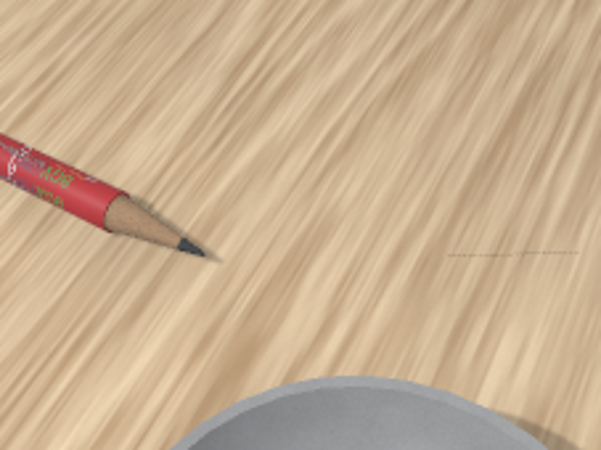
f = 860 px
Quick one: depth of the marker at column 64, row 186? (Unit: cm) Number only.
27.9
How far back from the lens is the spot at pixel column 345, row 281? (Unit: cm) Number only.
27.0
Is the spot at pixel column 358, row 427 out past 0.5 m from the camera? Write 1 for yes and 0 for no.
0
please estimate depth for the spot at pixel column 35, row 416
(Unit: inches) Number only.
9.6
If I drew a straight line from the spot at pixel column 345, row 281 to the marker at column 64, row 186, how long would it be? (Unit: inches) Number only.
3.8
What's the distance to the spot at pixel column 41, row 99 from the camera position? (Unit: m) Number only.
0.324
